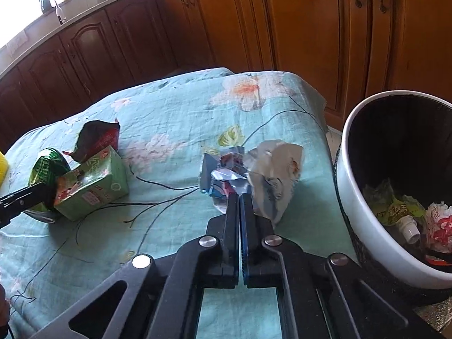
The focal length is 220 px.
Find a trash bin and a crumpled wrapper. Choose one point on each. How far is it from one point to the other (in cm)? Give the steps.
Trash bin: pixel (349, 168), depth ≈ 13.1 cm
Crumpled wrapper: pixel (252, 175), depth ≈ 12.1 cm
Offset across the image ≈ 6.7 cm
Depth offset = 13.1 - 12.1 = 1.0 cm
Straight-line distance = sqrt(offset across the image^2 + depth offset^2) = sqrt(6.7^2 + 1.0^2) = 6.8 cm
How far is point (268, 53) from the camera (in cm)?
81.3
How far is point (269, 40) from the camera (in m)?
0.764
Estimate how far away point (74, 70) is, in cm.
105.4
